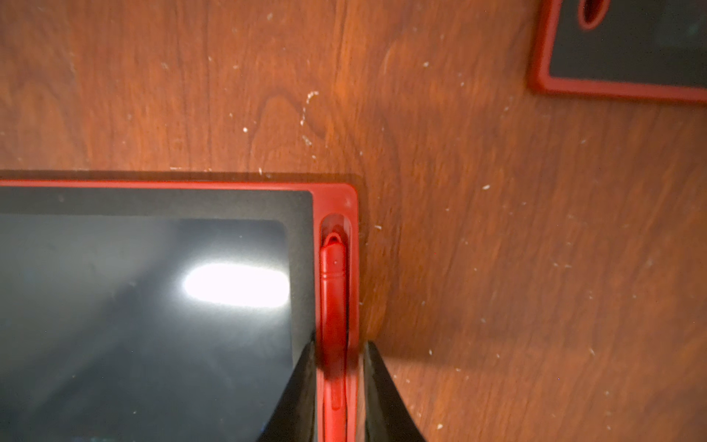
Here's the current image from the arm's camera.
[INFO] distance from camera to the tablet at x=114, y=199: 8.7 cm
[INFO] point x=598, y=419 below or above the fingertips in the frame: below
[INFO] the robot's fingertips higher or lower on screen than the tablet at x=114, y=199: lower
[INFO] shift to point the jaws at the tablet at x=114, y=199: left: 8.1 cm, up: 5.5 cm
